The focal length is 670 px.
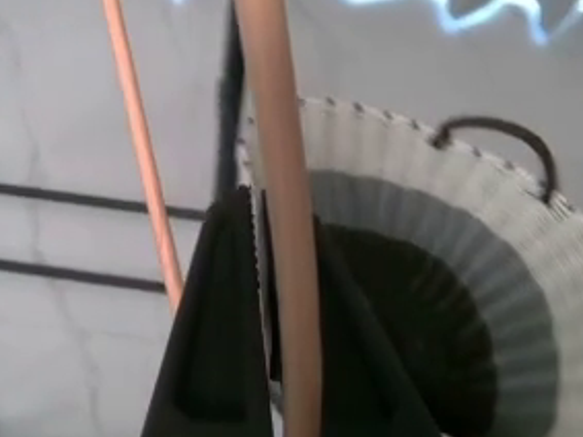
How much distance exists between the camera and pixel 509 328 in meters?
0.966

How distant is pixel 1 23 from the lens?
1.300 metres

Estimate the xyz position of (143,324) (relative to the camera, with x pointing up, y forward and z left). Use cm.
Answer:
(-18.1, 111.4, 25.5)

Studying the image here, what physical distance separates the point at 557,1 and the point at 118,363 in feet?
3.657

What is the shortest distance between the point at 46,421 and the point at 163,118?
0.593 metres

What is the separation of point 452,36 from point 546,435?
2.877 feet

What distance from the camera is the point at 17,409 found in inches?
40.60

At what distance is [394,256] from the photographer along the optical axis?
108.5cm

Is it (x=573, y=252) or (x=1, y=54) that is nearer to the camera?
(x=573, y=252)

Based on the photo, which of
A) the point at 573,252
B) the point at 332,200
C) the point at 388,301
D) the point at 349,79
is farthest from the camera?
the point at 349,79

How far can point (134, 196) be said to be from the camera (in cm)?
119.2

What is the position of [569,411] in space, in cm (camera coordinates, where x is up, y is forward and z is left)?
(-22.7, 82.6, -32.2)

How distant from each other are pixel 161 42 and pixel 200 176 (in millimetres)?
312

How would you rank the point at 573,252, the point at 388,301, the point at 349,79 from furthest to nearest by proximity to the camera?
the point at 349,79
the point at 388,301
the point at 573,252

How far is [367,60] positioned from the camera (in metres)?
1.389

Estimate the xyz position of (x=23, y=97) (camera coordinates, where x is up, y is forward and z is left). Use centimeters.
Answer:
(23.5, 124.6, 52.1)

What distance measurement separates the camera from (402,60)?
4.599 feet

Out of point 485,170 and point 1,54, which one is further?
point 1,54

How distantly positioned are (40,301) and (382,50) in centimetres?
83.6

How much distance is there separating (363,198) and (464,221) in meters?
0.140

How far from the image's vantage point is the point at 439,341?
1.092 meters

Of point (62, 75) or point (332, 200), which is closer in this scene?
point (332, 200)

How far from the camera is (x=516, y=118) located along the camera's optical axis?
138.5cm
